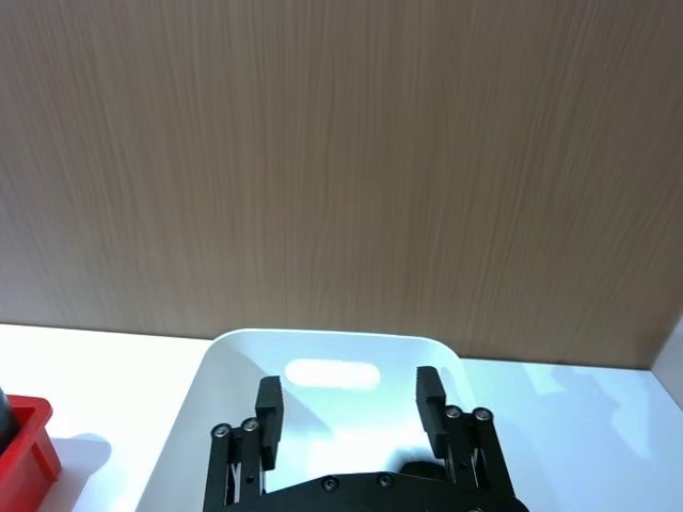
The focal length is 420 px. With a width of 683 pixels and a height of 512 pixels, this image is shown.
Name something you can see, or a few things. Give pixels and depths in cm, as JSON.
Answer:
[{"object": "white box", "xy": [319, 344], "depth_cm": 34.0}]

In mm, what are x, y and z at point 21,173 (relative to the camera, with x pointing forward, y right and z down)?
(402, -307, -80)

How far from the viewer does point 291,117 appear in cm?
36.0

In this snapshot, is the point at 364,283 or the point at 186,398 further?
the point at 364,283

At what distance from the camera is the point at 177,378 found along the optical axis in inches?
17.56

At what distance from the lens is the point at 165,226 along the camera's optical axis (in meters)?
0.42

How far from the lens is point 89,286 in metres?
0.47

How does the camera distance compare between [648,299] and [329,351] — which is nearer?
[329,351]

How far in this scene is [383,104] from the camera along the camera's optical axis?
0.35m

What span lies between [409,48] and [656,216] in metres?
0.28

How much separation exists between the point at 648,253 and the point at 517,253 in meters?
0.13

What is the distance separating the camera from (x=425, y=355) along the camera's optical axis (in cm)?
34.1

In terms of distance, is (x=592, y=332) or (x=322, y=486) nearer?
(x=322, y=486)

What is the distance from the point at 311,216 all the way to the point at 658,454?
401mm

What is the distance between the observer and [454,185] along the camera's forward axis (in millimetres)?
383

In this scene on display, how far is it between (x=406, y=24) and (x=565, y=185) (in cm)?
19.8

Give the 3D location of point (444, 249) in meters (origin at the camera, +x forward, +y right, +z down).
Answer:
(0.418, 0.104, -0.007)

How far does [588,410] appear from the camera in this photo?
43.4cm
